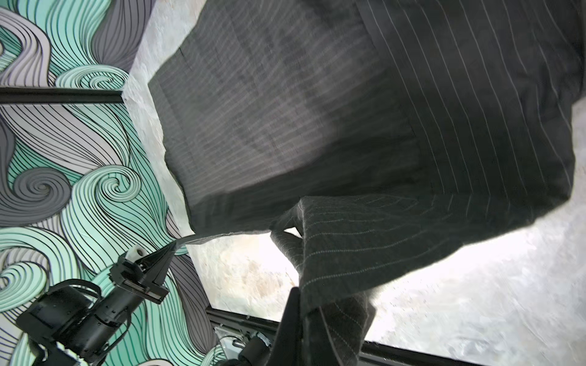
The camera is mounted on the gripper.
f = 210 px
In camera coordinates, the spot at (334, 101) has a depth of 268 millimetres.
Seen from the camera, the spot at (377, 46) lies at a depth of 225 millimetres.
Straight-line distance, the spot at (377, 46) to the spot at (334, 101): 71 millimetres.
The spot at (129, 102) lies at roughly 636 millimetres from the camera.
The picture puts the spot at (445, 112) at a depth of 206 millimetres.
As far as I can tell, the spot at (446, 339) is 268 millimetres from the camera.
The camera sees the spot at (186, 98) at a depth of 456 millimetres.
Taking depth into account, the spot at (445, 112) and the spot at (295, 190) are 217 millimetres apart.
